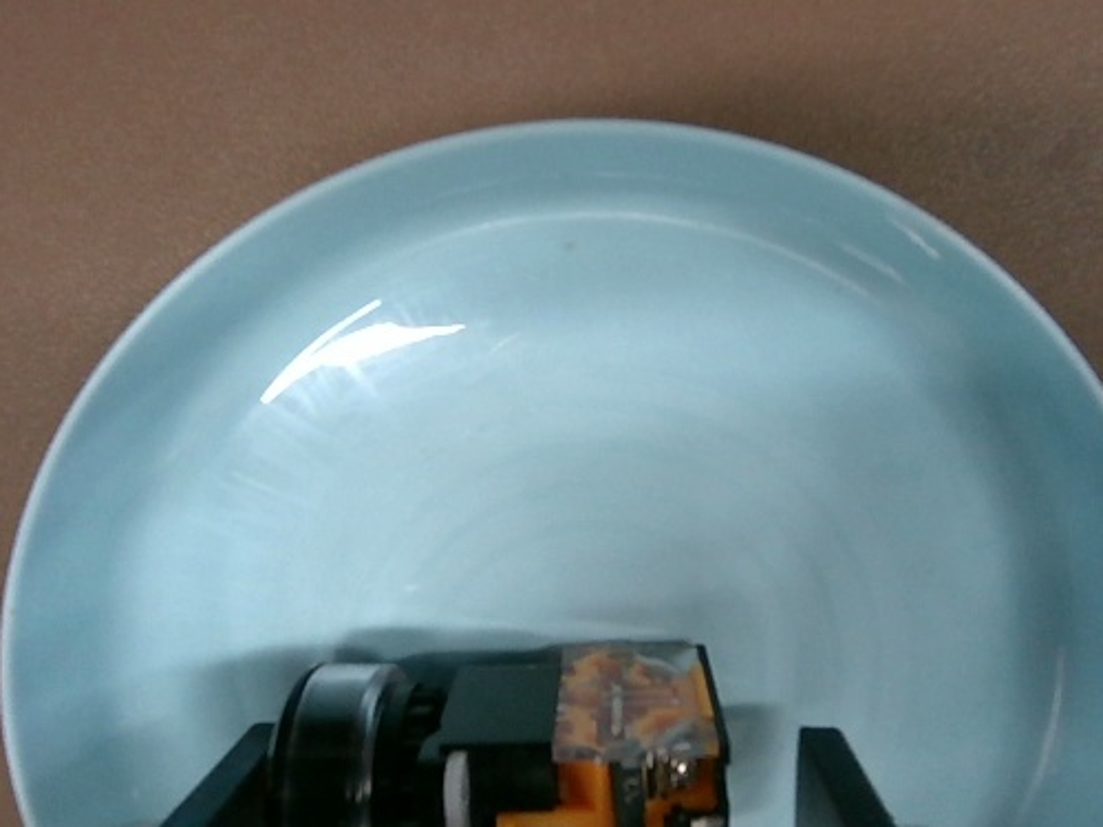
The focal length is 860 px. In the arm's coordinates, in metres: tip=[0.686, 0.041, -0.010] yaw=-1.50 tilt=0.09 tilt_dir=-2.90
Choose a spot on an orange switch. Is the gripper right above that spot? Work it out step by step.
Orange switch: pixel (572, 797)
Spot straight below the gripper: (546, 773)
Gap right in the picture ≈ 0.006 m
Gap up in the picture ≈ 0.021 m, after correcting for the viewing angle (in raw pixels, the point is below the landing spot)
Picture right, in the arm's axes = (cos(yaw), sin(yaw)) = (cos(-1.50), sin(-1.50)) = (0.071, -0.997)
Picture up, in the arm's axes = (-sin(yaw), cos(yaw)) = (0.997, 0.071)
Move = gap right × picture right + gap up × picture up = 0.006 × (0.071, -0.997) + 0.021 × (0.997, 0.071) = (0.021, -0.004) m
New position = tip + move = (0.686, 0.041) + (0.021, -0.004) = (0.707, 0.037) m
Distance to move = √(0.021² + (-0.004)²) = 0.021 m
Lined up (within 0.02 m)? 0.021 ≥ 0.02, so no
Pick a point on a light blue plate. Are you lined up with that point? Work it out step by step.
Light blue plate: pixel (614, 398)
Spot straight below the gripper: (546, 773)
Gap right in the picture ≈ 0.014 m
Gap up in the picture ≈ 0.073 m
Picture right, in the arm's axes = (cos(yaw), sin(yaw)) = (cos(-1.50), sin(-1.50)) = (0.071, -0.997)
Picture up, in the arm's axes = (-sin(yaw), cos(yaw)) = (0.997, 0.071)
Move = gap right × picture right + gap up × picture up = 0.014 × (0.071, -0.997) + 0.073 × (0.997, 0.071) = (0.074, -0.009) m
New position = tip + move = (0.686, 0.041) + (0.074, -0.009) = (0.760, 0.032) m
Distance to move = √(0.074² + (-0.009)²) = 0.075 m
Lined up (within 0.02 m)? 0.075 ≥ 0.02, so no
